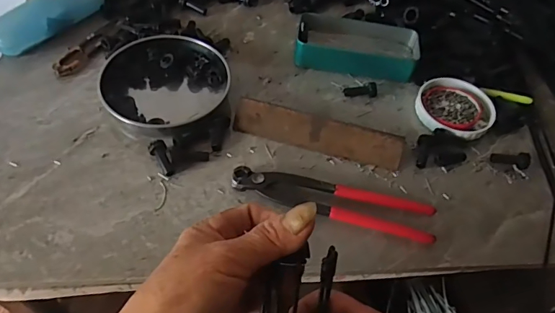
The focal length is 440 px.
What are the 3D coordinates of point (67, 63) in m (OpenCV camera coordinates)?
(-0.249, -0.110, 0.521)

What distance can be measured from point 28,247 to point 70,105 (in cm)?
17.4

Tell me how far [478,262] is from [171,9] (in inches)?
19.30

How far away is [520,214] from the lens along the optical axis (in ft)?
1.47

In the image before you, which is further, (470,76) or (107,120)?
(470,76)

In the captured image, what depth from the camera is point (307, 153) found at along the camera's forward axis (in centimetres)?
47.6

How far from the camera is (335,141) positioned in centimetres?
47.3

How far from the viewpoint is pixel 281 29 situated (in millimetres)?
606

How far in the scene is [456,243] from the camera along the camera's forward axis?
42.3 centimetres

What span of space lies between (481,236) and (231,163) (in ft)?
0.86

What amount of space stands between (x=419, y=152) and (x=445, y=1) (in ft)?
0.97

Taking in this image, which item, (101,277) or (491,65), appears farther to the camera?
(491,65)

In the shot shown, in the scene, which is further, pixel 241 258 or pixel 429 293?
pixel 429 293

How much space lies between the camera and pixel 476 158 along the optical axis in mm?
489

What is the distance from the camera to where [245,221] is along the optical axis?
289 millimetres

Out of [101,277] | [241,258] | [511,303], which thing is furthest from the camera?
[511,303]

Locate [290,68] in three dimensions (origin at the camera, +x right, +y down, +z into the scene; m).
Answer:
(0.016, -0.111, 0.558)

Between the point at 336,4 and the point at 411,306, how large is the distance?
860mm

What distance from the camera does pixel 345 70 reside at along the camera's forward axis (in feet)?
1.84

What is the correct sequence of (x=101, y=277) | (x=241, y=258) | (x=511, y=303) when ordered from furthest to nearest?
(x=511, y=303) → (x=101, y=277) → (x=241, y=258)

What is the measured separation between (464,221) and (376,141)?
118 millimetres

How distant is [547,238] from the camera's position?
429mm

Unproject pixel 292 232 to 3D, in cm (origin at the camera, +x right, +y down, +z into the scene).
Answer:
(0.9, 4.4, 25.4)
